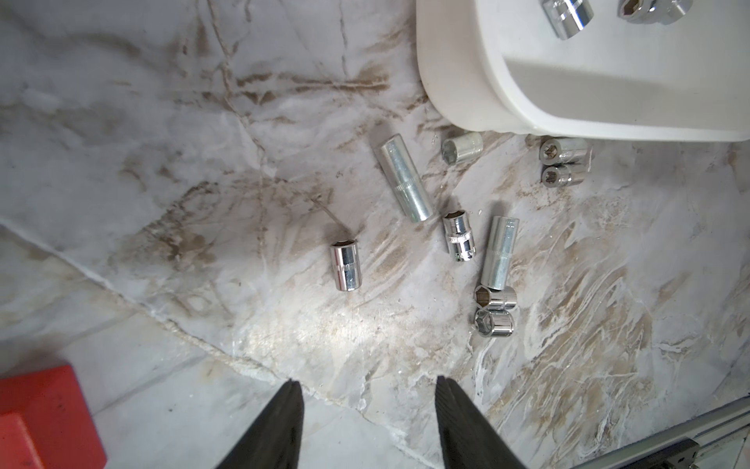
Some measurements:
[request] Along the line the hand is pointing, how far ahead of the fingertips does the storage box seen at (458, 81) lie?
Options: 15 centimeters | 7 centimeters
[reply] 7 centimeters
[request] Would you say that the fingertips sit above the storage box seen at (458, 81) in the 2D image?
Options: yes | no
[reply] no
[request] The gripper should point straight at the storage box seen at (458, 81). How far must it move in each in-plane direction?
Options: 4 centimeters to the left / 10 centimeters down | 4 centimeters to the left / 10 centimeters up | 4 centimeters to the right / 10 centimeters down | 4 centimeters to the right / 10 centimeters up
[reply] 4 centimeters to the right / 10 centimeters up
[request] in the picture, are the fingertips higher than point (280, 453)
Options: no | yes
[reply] yes
